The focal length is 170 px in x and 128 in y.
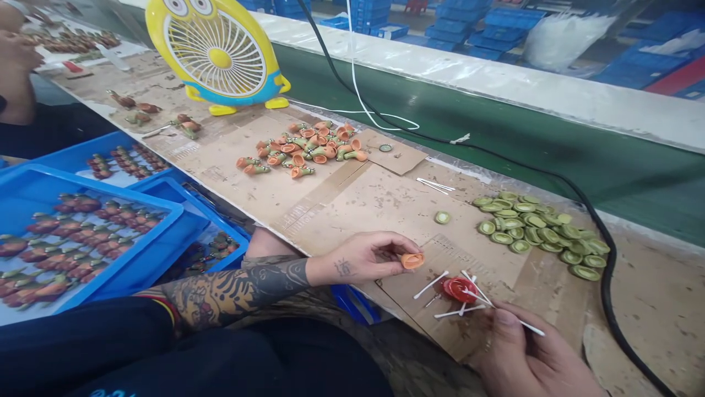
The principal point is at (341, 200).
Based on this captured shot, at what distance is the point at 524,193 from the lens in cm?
37.2

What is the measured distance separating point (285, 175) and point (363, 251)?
11.06 inches

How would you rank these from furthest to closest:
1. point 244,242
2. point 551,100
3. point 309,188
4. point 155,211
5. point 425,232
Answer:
1. point 551,100
2. point 155,211
3. point 244,242
4. point 309,188
5. point 425,232

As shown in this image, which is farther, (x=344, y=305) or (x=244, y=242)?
(x=344, y=305)

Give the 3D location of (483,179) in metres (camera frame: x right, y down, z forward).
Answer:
(0.317, -0.061, 0.385)

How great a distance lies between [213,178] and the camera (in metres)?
0.388

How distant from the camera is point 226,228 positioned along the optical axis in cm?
44.8

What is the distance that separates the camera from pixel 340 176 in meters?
0.389

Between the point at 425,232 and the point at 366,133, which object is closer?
the point at 425,232

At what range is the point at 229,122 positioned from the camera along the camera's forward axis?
0.494 m

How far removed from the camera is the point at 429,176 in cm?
39.2

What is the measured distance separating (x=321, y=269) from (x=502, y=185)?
442mm

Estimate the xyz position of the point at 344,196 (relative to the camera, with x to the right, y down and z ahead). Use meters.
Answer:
(0.007, -0.010, 0.364)

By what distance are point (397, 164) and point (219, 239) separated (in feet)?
1.890

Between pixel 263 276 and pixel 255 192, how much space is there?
0.219 metres

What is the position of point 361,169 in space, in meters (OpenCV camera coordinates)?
(0.047, -0.092, 0.400)

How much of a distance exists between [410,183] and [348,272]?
0.276 m

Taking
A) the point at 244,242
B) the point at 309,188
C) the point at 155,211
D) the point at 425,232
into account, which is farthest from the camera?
the point at 155,211

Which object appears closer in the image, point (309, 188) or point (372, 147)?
point (309, 188)

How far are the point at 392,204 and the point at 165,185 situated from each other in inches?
27.12

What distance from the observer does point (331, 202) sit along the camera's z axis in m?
0.358

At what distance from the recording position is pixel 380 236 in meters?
0.221

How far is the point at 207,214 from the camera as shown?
0.470 m
